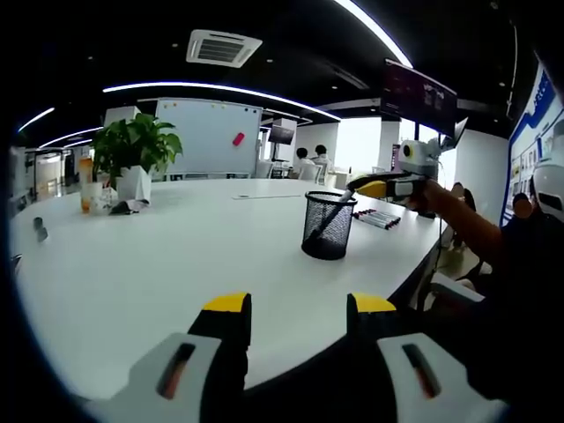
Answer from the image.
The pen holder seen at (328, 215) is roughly 7.3 centimeters across.
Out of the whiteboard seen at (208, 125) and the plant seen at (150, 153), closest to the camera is the plant.
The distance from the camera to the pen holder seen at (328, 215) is 28.0 centimeters.
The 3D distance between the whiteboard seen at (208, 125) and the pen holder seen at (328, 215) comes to 136.2 centimeters.
